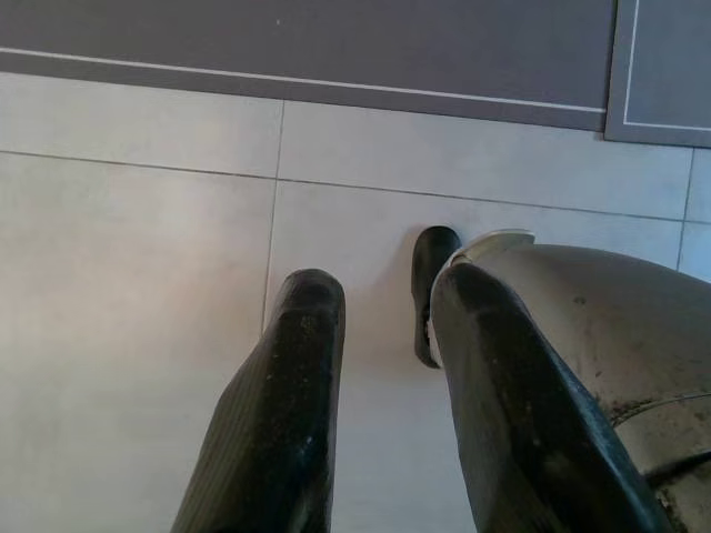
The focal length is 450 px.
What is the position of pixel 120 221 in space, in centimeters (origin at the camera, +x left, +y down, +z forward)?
(32.9, -6.1, 61.7)

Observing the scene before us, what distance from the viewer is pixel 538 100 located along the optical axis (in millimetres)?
594

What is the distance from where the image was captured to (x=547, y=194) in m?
0.612

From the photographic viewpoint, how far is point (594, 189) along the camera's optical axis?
0.611 m

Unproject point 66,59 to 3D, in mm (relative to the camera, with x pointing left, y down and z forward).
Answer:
(389, -275, 593)

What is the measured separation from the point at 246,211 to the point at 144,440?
0.361m

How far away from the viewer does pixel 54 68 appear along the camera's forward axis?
592 mm

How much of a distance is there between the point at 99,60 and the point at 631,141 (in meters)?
0.721

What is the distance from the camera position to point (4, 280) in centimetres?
62.4

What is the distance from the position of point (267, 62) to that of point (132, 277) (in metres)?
0.345

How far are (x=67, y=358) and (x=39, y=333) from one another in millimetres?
51

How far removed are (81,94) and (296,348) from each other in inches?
27.01

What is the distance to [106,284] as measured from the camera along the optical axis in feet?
2.047

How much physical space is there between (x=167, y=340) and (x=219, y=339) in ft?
0.243

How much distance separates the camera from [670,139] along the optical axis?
602 mm

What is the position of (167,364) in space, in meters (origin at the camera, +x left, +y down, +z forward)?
(0.271, 0.140, 0.634)

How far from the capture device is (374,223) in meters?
0.615

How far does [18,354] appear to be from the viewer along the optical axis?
632 mm
